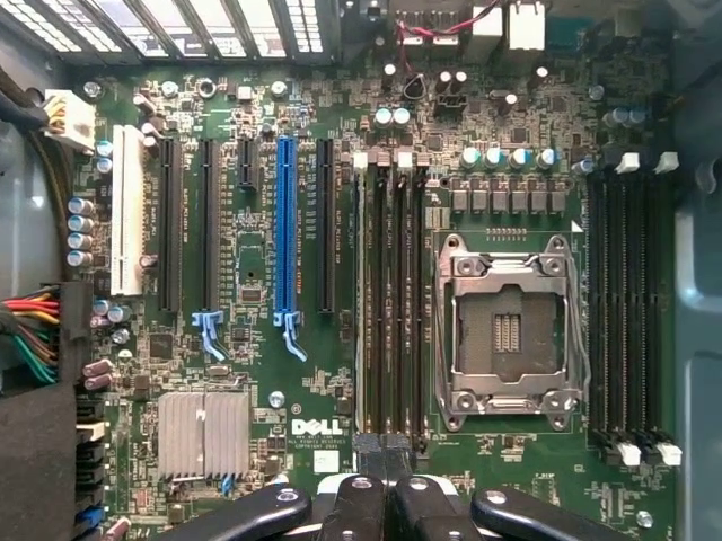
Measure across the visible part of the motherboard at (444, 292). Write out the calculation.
Physical size ≈ 30.8 cm
Endpoints: (95, 298), (672, 289)
Size in pixels = sqrt((672 - 95)^2 + (298 - 289)^2) = 577 px
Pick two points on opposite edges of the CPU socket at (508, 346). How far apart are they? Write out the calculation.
Physical size ≈ 8.4 cm
Endpoints: (507, 254), (509, 414)
Size in pixels = sqrt((509 - 507)^2 + (414 - 254)^2) = 160 px
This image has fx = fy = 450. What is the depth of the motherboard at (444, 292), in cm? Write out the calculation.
Distance from the camera = focal length * physical size / size in pixels = 450 * 30.8 / 577 = 24.0 cm
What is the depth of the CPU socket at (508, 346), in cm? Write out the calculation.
Distance from the camera = focal length * physical size / size in pixels = 450 * 8.4 / 160 = 23.6 cm
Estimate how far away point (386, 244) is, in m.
0.235
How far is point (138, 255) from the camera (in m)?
0.231
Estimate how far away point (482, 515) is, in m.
0.083
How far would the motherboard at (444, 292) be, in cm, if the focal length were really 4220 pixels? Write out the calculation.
Distance from the camera = focal length * physical size / size in pixels = 4220 * 30.8 / 577 = 225.3 cm
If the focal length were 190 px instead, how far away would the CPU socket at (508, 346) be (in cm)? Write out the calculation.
Distance from the camera = focal length * physical size / size in pixels = 190 * 8.4 / 160 = 10.0 cm
